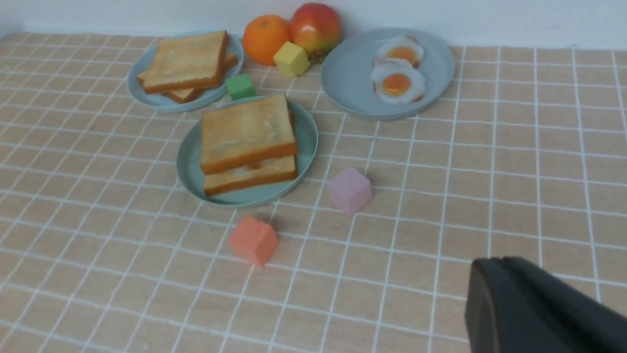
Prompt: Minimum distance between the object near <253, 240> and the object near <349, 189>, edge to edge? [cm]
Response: 7 cm.

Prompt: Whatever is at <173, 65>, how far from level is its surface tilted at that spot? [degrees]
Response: 3 deg.

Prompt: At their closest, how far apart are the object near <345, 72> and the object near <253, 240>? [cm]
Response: 20 cm.

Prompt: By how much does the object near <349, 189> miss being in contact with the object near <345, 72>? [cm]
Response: 10 cm.

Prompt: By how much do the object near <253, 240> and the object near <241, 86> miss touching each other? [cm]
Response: 22 cm.

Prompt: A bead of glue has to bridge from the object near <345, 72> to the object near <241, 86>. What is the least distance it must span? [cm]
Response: 10 cm.

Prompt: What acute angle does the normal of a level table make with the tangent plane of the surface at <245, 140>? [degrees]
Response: 84 deg.

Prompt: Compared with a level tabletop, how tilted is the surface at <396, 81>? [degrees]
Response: 5 deg.

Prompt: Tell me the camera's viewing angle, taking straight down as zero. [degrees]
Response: 41 deg.

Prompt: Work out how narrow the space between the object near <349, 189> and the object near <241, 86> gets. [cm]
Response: 21 cm.

